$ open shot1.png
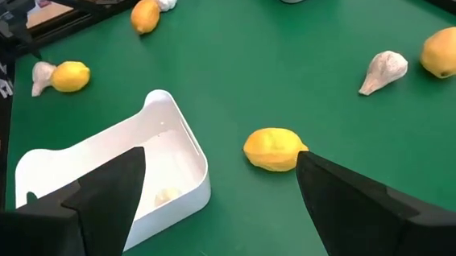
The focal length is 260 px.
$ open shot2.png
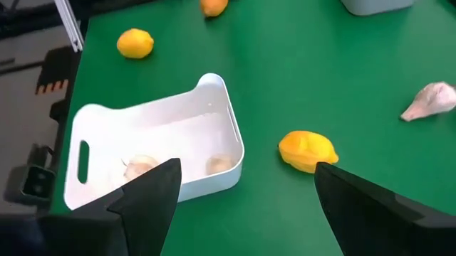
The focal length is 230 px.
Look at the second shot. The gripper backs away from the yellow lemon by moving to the right.
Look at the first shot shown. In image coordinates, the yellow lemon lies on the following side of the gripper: right.
